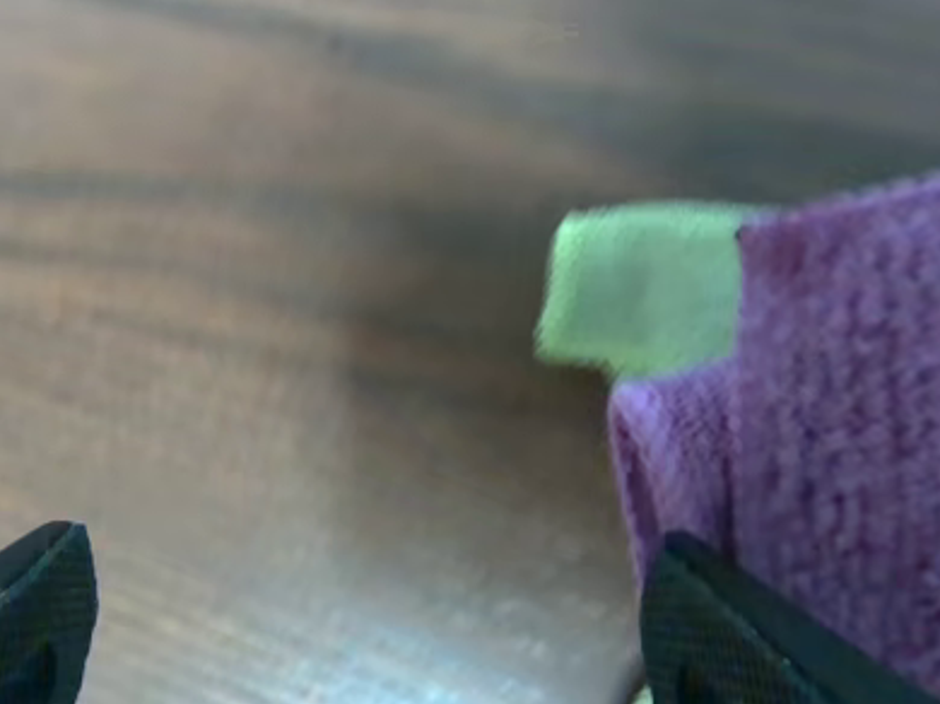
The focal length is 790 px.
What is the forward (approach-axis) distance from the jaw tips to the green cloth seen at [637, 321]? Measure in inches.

2.6 inches

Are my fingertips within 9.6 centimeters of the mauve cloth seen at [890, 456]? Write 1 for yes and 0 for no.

1

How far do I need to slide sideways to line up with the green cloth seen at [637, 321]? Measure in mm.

55 millimeters right

